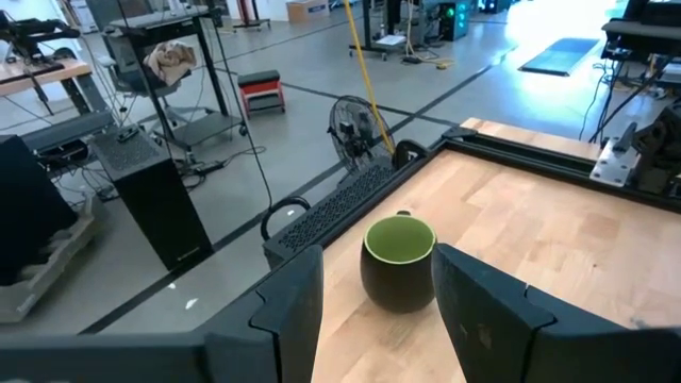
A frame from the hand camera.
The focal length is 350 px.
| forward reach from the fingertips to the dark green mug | 30.3 cm |
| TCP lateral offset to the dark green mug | right by 6.3 cm |
